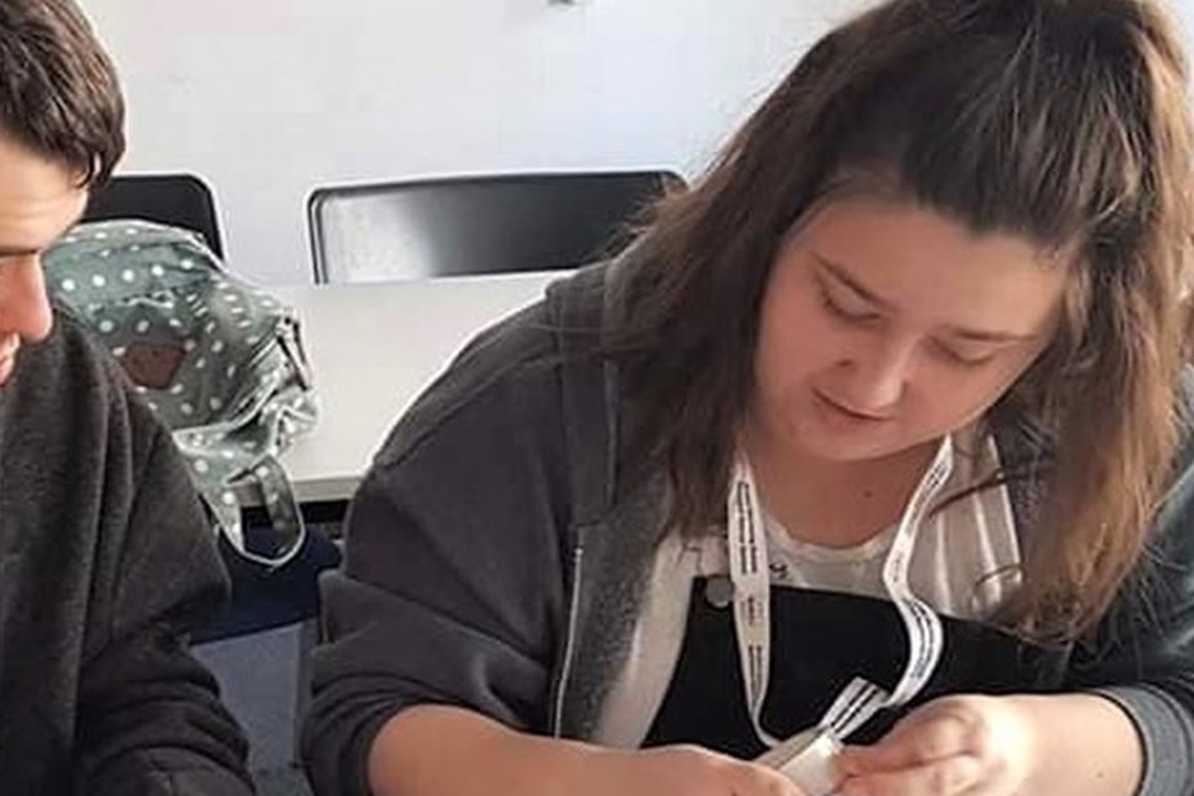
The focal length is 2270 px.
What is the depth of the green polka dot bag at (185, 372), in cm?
177.9
